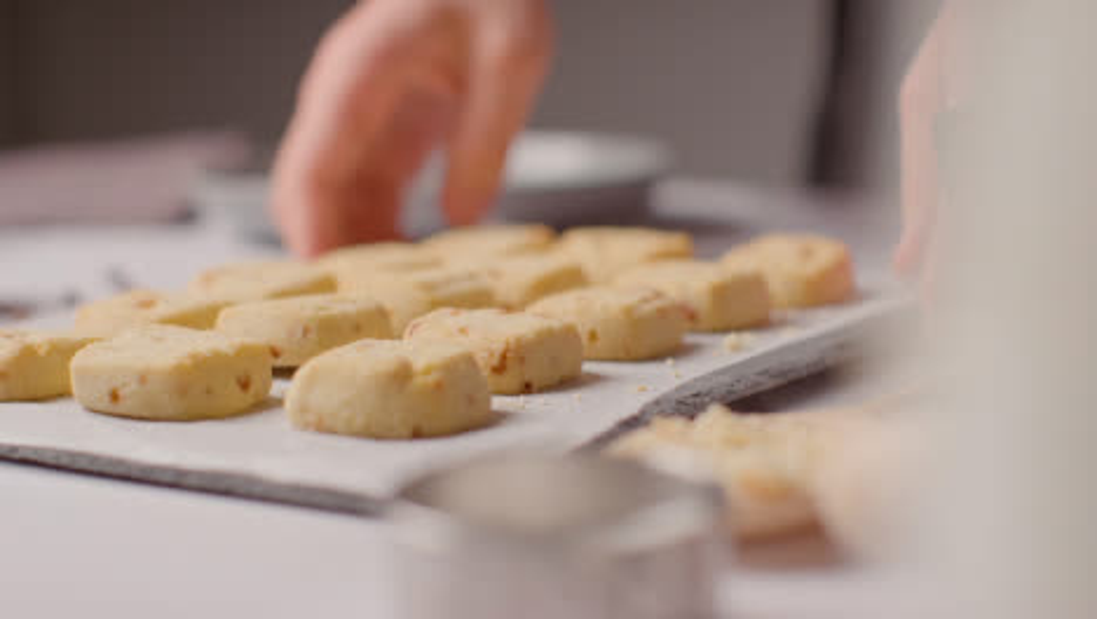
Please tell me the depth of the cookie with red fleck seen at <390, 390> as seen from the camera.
About 21.0 in

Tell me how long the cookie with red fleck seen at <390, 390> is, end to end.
About 2.1 in

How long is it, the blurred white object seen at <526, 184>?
About 8.6 in

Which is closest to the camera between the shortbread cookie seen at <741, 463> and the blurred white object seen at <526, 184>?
The shortbread cookie

